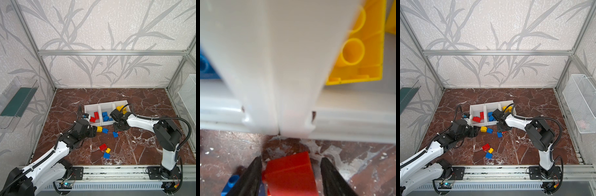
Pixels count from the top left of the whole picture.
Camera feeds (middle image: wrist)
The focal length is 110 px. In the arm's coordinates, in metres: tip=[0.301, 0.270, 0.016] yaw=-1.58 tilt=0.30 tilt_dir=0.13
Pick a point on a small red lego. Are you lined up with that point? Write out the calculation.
Small red lego: pixel (289, 176)
Spot straight below the gripper: (288, 161)
Error right in the picture ≈ 0.002 m
Error up in the picture ≈ -0.005 m
Picture right, in the arm's axes = (cos(yaw), sin(yaw)) = (cos(-1.58), sin(-1.58)) = (-0.009, -1.000)
Picture up, in the arm's axes = (-sin(yaw), cos(yaw)) = (1.000, -0.009)
Move = error right × picture right + error up × picture up = 0.002 × (-0.009, -1.000) + (-0.005) × (1.000, -0.009) = (-0.005, -0.002) m
Goal = tip + move = (0.301, 0.270) + (-0.005, -0.002) = (0.296, 0.268) m
Distance to move = √((-0.005)² + (-0.002)²) = 0.005 m
Lined up (within 0.02 m)? 0.005 < 0.02, so yes
